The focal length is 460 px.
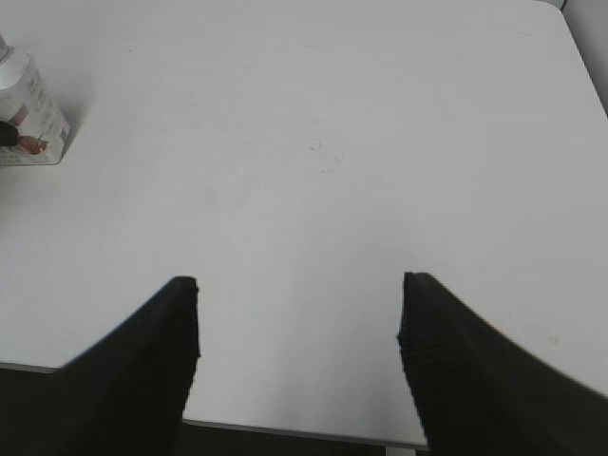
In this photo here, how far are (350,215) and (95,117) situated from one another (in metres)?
0.292

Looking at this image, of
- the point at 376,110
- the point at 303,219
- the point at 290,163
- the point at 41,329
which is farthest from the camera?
the point at 376,110

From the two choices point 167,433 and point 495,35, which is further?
point 495,35

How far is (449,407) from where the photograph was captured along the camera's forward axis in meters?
0.090

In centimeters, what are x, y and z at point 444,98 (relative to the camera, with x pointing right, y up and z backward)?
(15.3, 12.4, -51.9)

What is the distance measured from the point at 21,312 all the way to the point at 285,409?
0.217 m

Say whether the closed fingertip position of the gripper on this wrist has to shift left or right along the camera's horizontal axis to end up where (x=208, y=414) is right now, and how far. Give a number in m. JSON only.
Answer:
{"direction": "left", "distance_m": 0.065}

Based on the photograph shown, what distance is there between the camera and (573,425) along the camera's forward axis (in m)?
0.061

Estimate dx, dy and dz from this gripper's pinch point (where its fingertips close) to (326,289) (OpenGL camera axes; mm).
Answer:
(17, -38, -255)

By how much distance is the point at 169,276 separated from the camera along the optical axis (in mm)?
380

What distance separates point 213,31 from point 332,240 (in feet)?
1.122

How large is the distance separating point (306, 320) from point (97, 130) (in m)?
0.301

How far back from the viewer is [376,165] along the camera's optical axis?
45.9cm

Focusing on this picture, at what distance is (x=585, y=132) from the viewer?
0.488 meters

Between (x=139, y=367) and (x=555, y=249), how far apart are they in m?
0.401

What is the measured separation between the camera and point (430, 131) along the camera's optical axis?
48.7cm

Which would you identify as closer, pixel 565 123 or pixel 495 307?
pixel 495 307

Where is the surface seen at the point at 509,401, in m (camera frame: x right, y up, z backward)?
(0.029, -0.028, -0.068)

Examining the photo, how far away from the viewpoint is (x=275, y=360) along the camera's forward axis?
34.0cm

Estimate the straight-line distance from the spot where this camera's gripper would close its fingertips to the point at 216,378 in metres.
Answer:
0.240

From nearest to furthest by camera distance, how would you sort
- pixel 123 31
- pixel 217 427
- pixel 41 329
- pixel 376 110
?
pixel 217 427 → pixel 41 329 → pixel 376 110 → pixel 123 31

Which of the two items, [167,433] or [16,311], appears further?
[16,311]

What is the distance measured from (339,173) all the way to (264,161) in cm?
7.5

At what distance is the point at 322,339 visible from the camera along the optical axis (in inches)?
13.78

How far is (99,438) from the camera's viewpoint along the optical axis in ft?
0.210

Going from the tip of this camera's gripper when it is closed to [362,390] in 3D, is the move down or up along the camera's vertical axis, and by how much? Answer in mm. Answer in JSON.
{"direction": "down", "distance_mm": 101}

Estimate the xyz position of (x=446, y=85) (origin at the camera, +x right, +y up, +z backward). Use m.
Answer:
(0.158, 0.141, -0.531)
